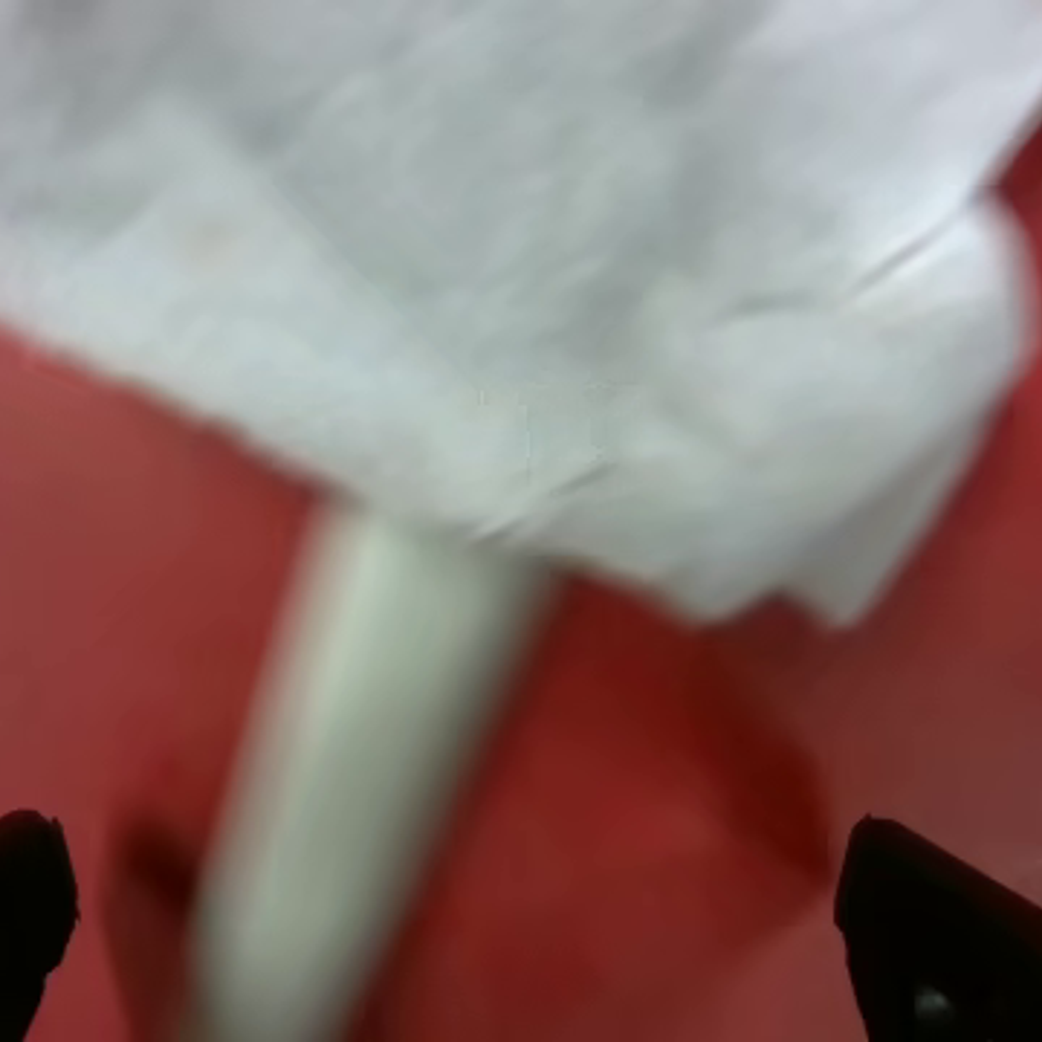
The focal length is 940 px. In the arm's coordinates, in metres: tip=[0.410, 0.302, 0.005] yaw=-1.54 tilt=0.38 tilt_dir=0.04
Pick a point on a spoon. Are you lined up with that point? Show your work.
Spoon: pixel (357, 756)
Going straight down, the gripper lands at: (447, 823)
Gap right in the image: about -0.009 m
Gap up in the image: about 0.008 m
Image right, in the arm's axes = (cos(yaw), sin(yaw)) = (cos(-1.54), sin(-1.54)) = (0.031, -1.000)
Image up, in the arm's axes = (-sin(yaw), cos(yaw)) = (1.000, 0.031)
Move = gap right * image right + gap up * image up = -0.009 * (0.031, -1.000) + 0.008 * (1.000, 0.031) = (0.008, 0.009) m
Target = tip + move = (0.410, 0.302) + (0.008, 0.009) = (0.418, 0.311) m
Length of the move = sqrt(0.008^2 + 0.009^2) = 0.012 m
Lined up (within 0.02 m)? 0.012 < 0.02, so yes
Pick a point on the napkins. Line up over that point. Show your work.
Napkins: pixel (397, 261)
Going straight down, the gripper lands at: (447, 823)
Gap right in the image: about -0.003 m
Gap up in the image: about 0.054 m
Image right, in the arm's axes = (cos(yaw), sin(yaw)) = (cos(-1.54), sin(-1.54)) = (0.031, -1.000)
Image up, in the arm's axes = (-sin(yaw), cos(yaw)) = (1.000, 0.031)
Move = gap right * image right + gap up * image up = -0.003 * (0.031, -1.000) + 0.054 * (1.000, 0.031) = (0.054, 0.005) m
Target = tip + move = (0.410, 0.302) + (0.054, 0.005) = (0.464, 0.307) m
Length of the move = sqrt(0.054^2 + 0.005^2) = 0.054 m
Lined up already (within 0.02 m)? 0.054 >= 0.02, so no
